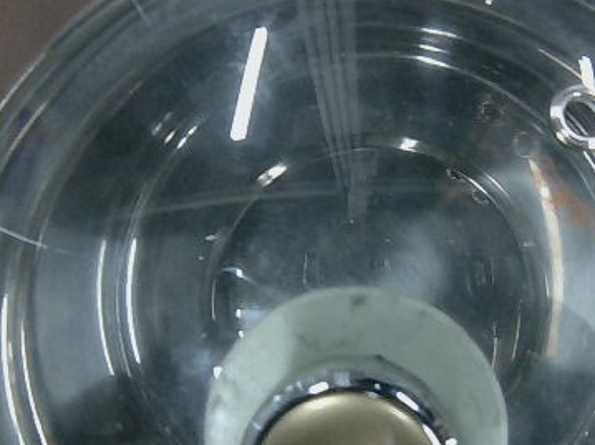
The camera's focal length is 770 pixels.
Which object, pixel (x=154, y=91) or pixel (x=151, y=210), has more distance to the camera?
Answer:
Pixel (x=151, y=210)
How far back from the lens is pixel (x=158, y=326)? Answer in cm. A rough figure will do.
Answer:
~29 centimetres
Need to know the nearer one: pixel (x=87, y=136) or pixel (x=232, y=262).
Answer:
Pixel (x=87, y=136)
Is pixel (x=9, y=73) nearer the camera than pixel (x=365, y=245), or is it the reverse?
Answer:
Pixel (x=365, y=245)
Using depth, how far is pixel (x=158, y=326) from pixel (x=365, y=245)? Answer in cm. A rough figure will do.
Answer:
~8 centimetres
